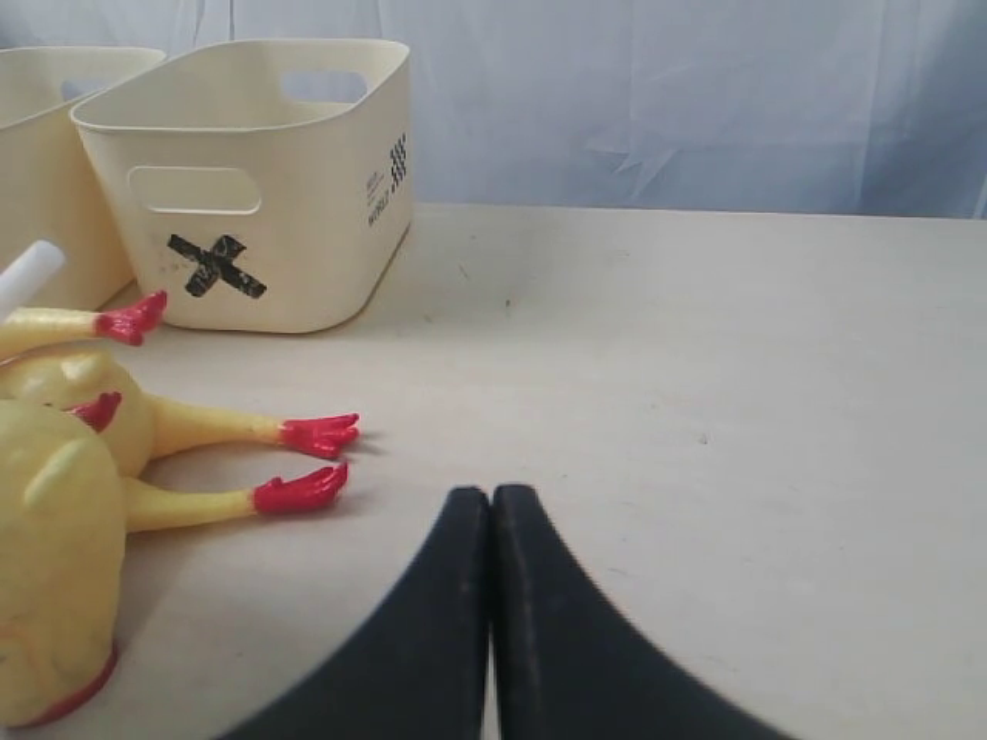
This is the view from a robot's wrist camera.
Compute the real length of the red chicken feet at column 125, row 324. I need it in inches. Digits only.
1.2
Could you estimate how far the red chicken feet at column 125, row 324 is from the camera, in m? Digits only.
0.328
